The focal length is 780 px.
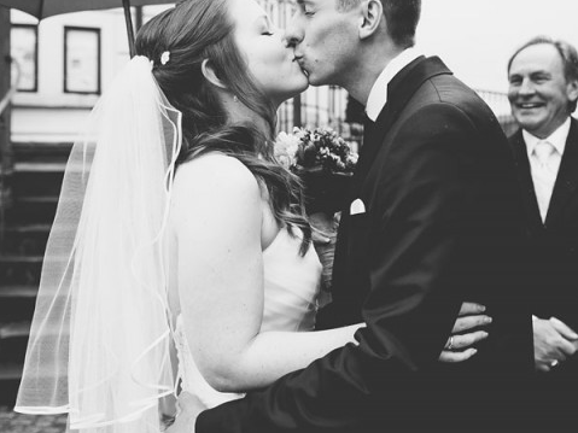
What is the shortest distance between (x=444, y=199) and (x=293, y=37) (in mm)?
716

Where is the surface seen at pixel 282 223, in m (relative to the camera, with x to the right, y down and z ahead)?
(-0.01, 0.02, 1.93)

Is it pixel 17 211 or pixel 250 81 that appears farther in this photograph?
pixel 17 211

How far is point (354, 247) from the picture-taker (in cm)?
178

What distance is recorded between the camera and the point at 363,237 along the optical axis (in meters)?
1.75

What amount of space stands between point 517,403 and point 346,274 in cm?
52

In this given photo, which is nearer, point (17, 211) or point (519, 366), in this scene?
point (519, 366)

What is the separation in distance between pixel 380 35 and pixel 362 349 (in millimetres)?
829

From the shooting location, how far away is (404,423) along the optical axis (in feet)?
5.87

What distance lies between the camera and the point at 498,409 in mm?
1813

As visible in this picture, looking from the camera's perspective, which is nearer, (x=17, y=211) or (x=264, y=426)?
(x=264, y=426)

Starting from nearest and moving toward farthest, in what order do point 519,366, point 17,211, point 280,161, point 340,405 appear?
point 340,405 → point 519,366 → point 280,161 → point 17,211

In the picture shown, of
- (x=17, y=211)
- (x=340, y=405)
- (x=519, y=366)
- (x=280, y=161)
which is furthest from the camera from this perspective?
(x=17, y=211)

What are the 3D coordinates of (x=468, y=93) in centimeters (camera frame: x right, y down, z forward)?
(42, -28, 177)

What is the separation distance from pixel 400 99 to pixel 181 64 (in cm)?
63

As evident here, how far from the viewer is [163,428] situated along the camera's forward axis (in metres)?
2.26

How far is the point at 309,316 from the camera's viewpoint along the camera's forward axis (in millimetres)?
2036

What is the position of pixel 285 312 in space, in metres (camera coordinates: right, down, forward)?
(-0.01, 0.24, 1.95)

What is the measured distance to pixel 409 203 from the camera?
5.13 ft

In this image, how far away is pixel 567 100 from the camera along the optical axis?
10.9ft

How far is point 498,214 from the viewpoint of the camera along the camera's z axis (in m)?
1.74

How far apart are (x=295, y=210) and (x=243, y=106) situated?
329mm

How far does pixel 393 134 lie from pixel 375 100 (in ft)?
0.87
